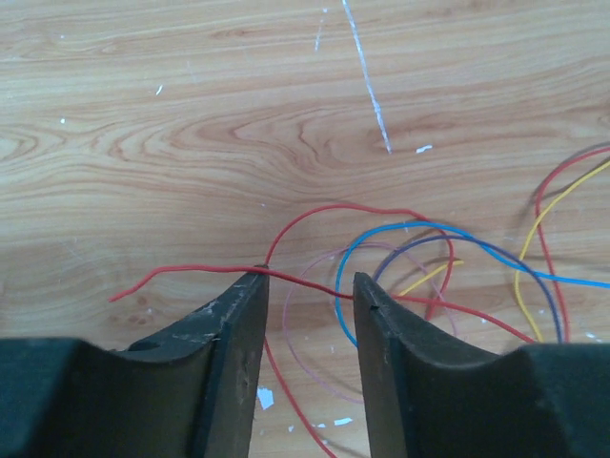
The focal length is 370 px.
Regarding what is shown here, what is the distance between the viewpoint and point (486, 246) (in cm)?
19.7

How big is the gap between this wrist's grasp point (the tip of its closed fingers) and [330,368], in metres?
0.07

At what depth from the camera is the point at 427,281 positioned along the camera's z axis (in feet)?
0.64

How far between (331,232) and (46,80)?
210mm

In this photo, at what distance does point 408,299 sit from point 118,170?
0.18 m

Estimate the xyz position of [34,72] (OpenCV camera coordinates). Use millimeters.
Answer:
(-181, -105, 241)

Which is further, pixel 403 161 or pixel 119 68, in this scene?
pixel 119 68

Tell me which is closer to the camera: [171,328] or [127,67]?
[171,328]

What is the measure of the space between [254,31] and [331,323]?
184 millimetres

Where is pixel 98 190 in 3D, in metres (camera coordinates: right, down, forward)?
(-0.127, -0.025, 0.221)

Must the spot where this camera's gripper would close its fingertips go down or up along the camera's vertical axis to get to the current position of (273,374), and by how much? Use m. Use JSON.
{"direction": "down", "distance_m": 0.055}

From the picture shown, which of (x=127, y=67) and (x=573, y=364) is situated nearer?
(x=573, y=364)

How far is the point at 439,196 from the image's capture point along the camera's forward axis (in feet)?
0.67

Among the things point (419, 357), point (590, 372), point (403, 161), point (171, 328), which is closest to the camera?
point (590, 372)

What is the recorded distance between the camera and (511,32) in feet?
0.72

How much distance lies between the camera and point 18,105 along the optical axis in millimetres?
237

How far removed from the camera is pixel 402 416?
2.50 inches

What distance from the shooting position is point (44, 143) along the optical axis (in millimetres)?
230

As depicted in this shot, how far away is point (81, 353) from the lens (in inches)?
1.40

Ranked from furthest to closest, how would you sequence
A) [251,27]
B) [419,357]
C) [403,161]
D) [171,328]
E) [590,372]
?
1. [251,27]
2. [403,161]
3. [171,328]
4. [419,357]
5. [590,372]

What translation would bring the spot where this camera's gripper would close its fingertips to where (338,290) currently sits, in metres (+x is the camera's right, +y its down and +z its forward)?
(0.016, 0.012, 0.049)

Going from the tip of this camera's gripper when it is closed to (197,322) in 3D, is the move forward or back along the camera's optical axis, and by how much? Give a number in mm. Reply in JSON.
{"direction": "back", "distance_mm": 58}

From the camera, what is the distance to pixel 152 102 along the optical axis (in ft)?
0.75

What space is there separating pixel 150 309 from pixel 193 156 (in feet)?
0.30

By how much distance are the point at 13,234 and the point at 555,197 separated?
0.31 m

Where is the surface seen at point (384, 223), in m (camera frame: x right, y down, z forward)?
(0.040, -0.005, 0.204)

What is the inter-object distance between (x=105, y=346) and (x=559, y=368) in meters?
0.22
